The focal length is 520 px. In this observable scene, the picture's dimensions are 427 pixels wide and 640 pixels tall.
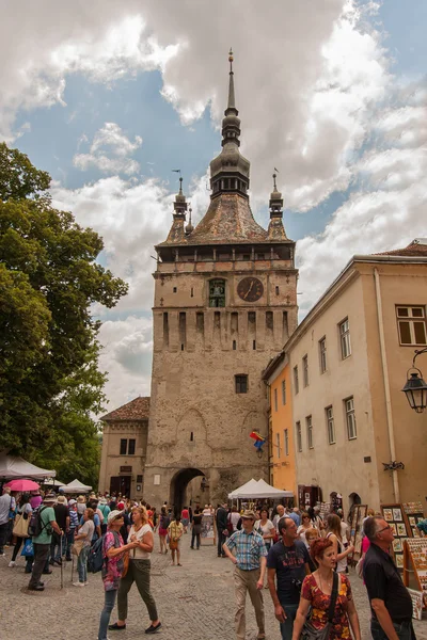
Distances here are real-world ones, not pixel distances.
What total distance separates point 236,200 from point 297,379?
92.3 ft

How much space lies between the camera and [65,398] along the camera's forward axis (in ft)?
106

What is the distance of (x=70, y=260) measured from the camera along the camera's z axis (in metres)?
20.6

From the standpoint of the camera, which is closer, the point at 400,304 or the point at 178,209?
the point at 400,304

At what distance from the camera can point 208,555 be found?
17938 mm

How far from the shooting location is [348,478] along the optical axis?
626 inches

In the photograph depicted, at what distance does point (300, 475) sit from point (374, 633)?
19.1 m

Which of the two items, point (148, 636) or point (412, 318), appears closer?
point (148, 636)

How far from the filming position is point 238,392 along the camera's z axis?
3825cm

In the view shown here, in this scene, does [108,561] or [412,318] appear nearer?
[108,561]

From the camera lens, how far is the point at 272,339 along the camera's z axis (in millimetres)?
39000

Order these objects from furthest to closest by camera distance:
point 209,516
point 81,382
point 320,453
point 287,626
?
point 81,382 > point 209,516 > point 320,453 > point 287,626

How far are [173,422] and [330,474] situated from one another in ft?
68.7

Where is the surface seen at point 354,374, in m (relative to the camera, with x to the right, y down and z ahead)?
(4.16, 1.62, 15.32)

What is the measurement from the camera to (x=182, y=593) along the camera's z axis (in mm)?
10102

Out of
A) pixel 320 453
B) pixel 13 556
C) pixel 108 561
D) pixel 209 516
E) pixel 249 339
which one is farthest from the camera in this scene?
pixel 249 339

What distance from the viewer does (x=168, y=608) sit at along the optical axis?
866 centimetres

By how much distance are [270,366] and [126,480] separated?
16.6 meters

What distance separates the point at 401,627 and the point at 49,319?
14926 mm

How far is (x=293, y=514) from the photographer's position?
12531 mm

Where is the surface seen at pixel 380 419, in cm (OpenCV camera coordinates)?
(445, 266, 1385)

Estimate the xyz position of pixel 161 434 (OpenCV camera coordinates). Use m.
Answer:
(-3.72, 8.25, 37.41)

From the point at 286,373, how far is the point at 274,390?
14.0 feet
